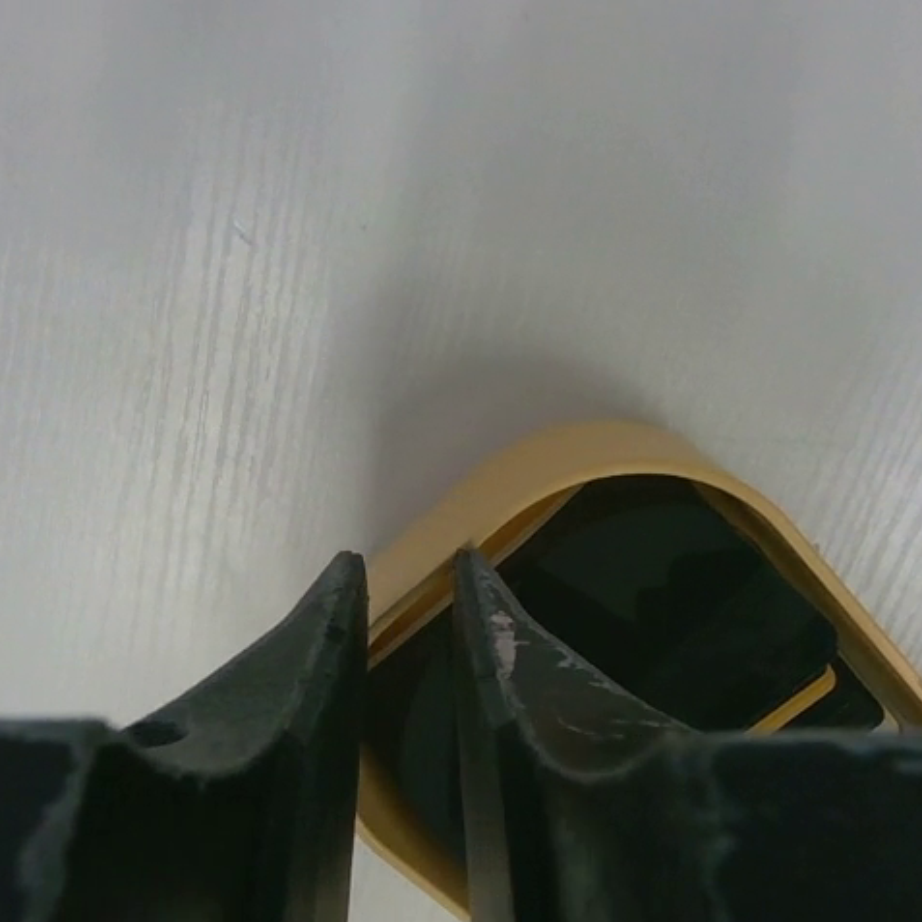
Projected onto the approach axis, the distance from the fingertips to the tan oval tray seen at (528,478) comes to 0.026 metres.
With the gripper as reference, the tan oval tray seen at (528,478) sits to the right.
